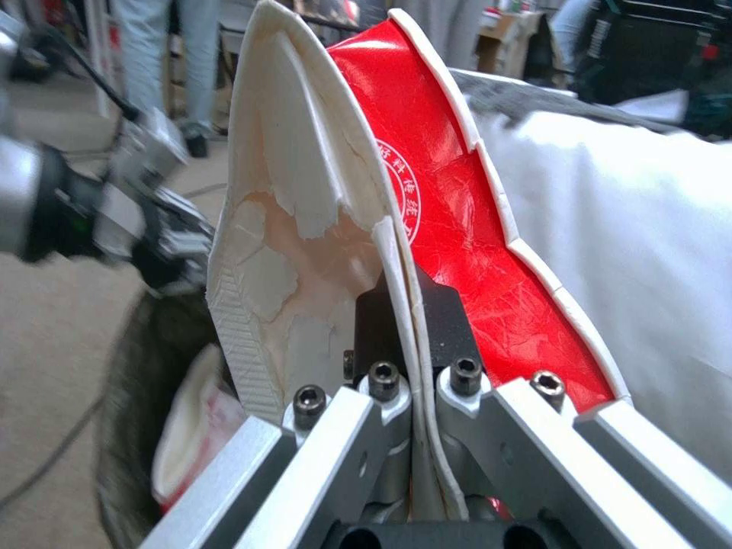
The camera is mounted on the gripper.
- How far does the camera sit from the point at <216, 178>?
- about 5.6 feet
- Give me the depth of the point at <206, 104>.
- about 6.2 feet
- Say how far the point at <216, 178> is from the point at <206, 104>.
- about 1.3 feet
